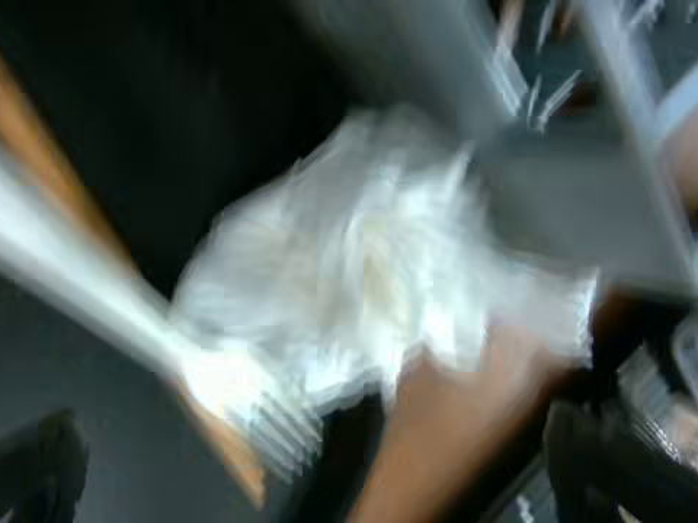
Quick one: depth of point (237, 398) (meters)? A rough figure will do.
0.17
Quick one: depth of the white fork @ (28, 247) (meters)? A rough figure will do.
0.14
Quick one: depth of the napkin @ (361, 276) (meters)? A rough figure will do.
0.15
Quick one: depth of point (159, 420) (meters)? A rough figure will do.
0.18
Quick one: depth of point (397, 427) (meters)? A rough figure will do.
0.23
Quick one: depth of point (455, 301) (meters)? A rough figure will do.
0.16
